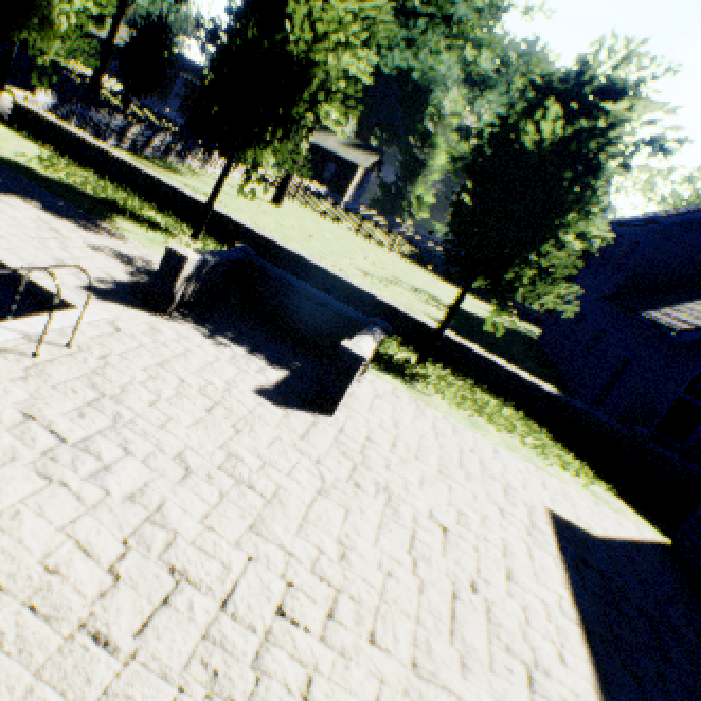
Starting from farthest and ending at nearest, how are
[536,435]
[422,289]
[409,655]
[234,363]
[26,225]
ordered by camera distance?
[422,289] → [536,435] → [26,225] → [234,363] → [409,655]

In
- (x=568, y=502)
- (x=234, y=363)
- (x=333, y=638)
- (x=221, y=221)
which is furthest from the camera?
(x=221, y=221)

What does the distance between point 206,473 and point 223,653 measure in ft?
7.80

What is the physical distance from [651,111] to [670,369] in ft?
26.0

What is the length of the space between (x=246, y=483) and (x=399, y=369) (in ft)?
28.6

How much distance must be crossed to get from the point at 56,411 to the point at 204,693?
10.6 ft

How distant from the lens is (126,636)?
423 cm

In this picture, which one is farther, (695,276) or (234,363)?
(695,276)

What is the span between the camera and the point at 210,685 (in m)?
4.29

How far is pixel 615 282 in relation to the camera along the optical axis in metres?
30.0

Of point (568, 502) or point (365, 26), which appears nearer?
point (568, 502)

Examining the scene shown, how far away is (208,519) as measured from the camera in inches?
236

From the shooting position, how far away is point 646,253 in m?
29.0

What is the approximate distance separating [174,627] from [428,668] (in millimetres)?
2361

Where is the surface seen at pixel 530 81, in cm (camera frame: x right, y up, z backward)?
(367, 575, -1557)

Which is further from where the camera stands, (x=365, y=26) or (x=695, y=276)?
(x=695, y=276)

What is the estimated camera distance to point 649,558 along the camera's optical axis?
12153mm

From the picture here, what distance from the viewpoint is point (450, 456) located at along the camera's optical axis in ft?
38.1

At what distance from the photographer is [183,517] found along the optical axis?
581 cm

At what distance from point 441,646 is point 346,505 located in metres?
2.01

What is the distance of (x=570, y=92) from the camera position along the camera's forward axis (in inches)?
582

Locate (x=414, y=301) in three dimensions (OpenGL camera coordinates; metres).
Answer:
(2.31, 1.94, -28.46)

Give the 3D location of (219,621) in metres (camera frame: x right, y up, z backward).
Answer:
(-0.99, -2.01, -4.88)
